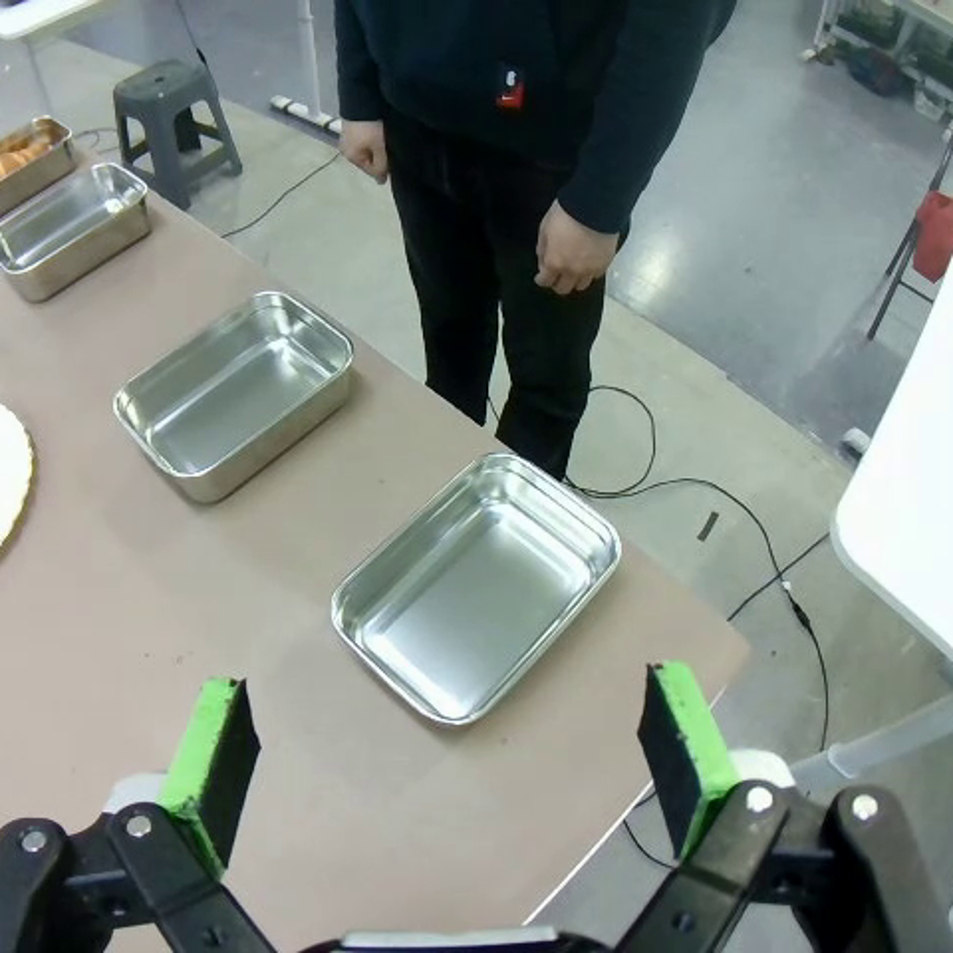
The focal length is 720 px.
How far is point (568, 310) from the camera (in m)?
1.00
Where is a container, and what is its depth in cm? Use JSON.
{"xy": [239, 396], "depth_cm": 61.8}
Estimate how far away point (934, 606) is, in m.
0.50
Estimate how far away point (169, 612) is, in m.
0.52
